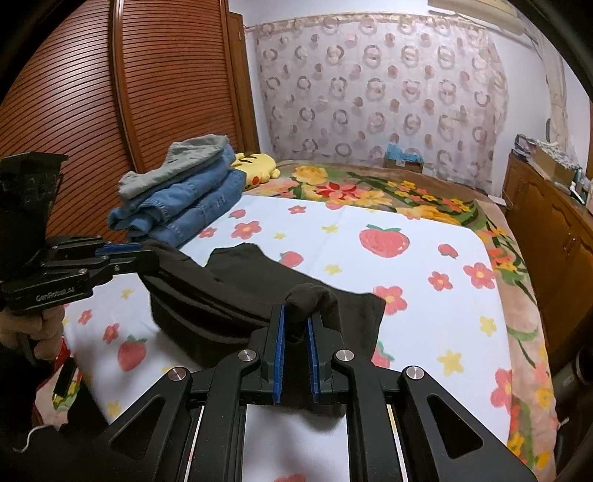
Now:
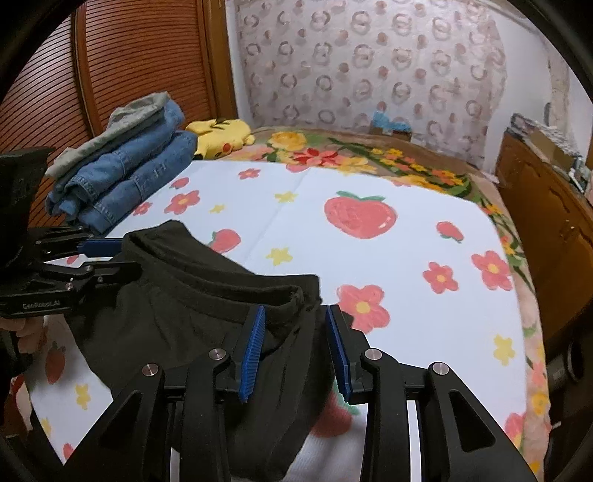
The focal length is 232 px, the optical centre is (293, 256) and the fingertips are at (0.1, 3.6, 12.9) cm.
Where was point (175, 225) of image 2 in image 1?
[250, 246]
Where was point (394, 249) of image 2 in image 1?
[408, 264]
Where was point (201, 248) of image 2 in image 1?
[273, 264]
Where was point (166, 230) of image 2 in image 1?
[244, 249]
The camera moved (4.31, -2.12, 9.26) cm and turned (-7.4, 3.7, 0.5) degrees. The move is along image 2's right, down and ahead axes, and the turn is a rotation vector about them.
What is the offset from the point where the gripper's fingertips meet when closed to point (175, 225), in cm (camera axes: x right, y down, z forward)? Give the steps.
In image 1: (250, 246)
Lens distortion: too large to triangulate
Depth by eye ≈ 21.8 cm
Right of the camera ≈ -12.3 cm
Down from the camera ≈ -3.2 cm
From the fingertips = (right, down, depth) - fingertips = (-12.3, -3.2, 21.8) - (0.1, 3.6, 12.9) = (-12.4, -6.8, 8.9) cm
Would the fingertips close on that exact spot? no
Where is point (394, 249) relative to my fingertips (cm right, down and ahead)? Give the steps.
In image 1: (408, 264)
Lens distortion: too large to triangulate
Depth by eye ≈ 19.9 cm
Right of the camera ≈ 9.3 cm
Down from the camera ≈ -0.6 cm
From the fingertips = (right, down, depth) - fingertips = (9.3, -0.6, 19.9) - (0.1, 3.6, 12.9) = (9.2, -4.2, 7.0) cm
Would the fingertips close on that exact spot? no
